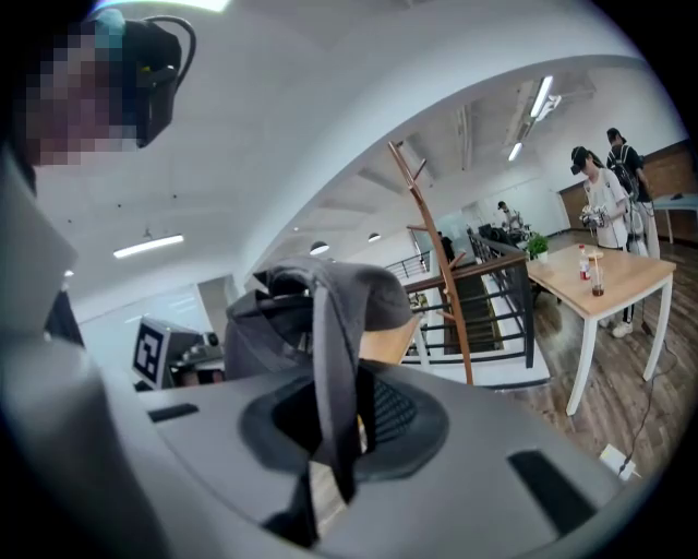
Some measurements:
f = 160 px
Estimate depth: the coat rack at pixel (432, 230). 58.0 cm.
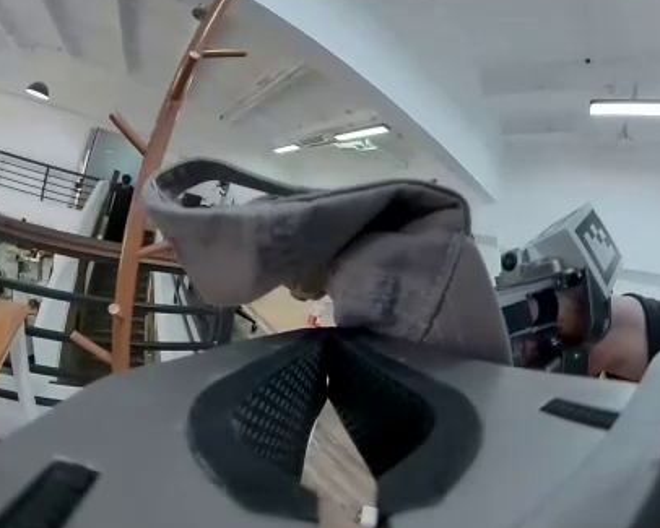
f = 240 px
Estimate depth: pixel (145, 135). 414.5 cm.
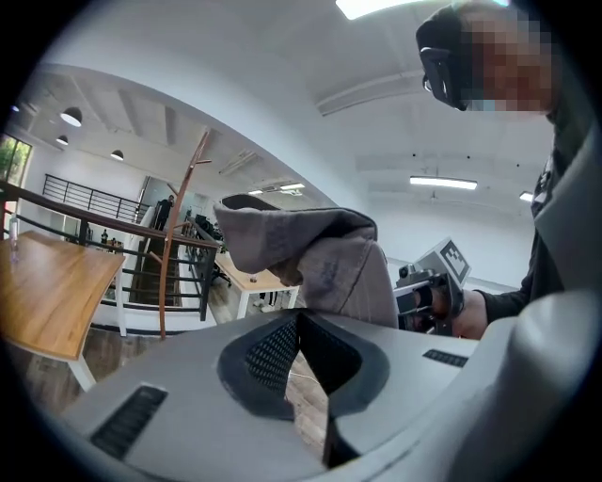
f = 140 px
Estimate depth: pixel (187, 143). 340.5 cm.
